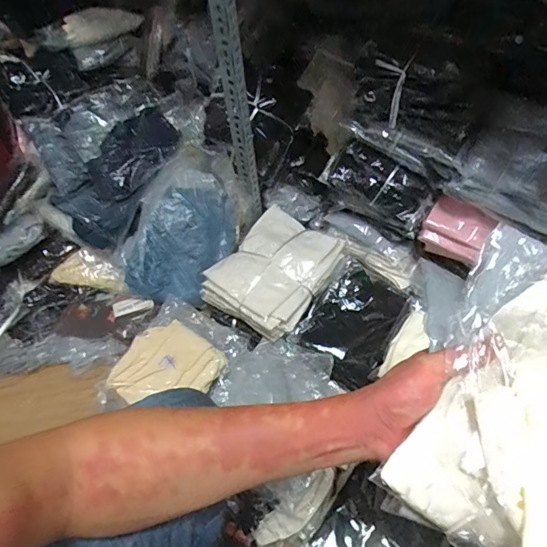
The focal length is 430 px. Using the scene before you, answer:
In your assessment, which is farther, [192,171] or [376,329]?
[192,171]

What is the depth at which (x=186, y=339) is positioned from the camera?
84.2 cm

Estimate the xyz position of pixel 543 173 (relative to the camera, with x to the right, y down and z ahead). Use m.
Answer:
(0.445, -0.165, 0.713)

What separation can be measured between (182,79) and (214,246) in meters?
0.411

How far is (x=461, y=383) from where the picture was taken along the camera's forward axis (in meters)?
0.349

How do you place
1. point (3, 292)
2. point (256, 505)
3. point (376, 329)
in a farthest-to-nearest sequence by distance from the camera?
1. point (3, 292)
2. point (376, 329)
3. point (256, 505)

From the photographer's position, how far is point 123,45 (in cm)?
112.9

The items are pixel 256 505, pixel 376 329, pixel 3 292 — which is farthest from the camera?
pixel 3 292

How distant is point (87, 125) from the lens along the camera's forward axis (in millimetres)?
1058

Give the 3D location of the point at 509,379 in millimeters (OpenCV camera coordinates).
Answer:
(174, 78, 321)

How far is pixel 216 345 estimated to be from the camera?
844 mm

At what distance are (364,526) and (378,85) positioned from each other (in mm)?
741

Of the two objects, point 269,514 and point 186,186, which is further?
point 186,186

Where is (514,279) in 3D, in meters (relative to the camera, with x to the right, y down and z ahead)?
(0.204, 0.005, 0.366)

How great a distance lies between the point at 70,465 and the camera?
1.063ft

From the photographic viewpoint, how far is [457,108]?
0.754 m

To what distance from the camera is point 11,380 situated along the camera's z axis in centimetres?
99.6

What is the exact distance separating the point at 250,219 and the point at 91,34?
54.8cm

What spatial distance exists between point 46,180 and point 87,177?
3.95 inches

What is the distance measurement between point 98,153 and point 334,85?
0.577 m

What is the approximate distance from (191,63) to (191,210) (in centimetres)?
34.4

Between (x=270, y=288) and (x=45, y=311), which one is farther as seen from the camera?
(x=45, y=311)

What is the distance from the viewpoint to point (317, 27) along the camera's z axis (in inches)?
36.89
